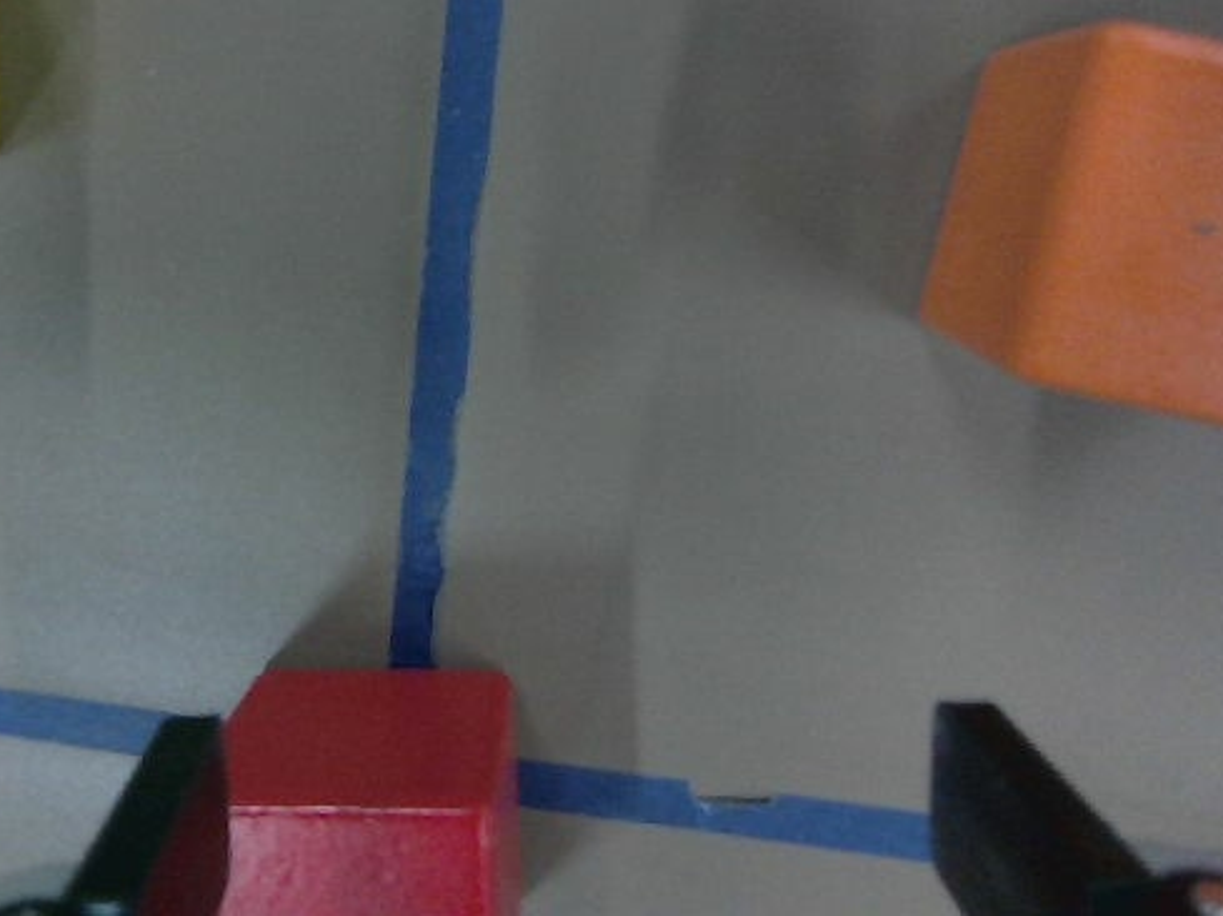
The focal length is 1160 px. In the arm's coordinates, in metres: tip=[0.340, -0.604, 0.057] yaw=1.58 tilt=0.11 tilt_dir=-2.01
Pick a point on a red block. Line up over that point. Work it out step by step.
Red block: at (371, 777)
Spot straight below the gripper: (579, 605)
Offset right in the picture ≈ -0.033 m
Offset up in the picture ≈ -0.018 m
Picture right, in the arm's axes = (cos(yaw), sin(yaw)) = (cos(1.58), sin(1.58)) = (-0.009, 1.000)
Picture up, in the arm's axes = (-sin(yaw), cos(yaw)) = (-1.000, -0.009)
Move = offset right × picture right + offset up × picture up = -0.033 × (-0.009, 1.000) + (-0.018) × (-1.000, -0.009) = (0.018, -0.033) m
New position = tip + move = (0.340, -0.604) + (0.018, -0.033) = (0.358, -0.637) m
Distance to move = √(0.018² + (-0.033)²) = 0.038 m
Already lined up (within 0.02 m)? 0.038 ≥ 0.02, so no
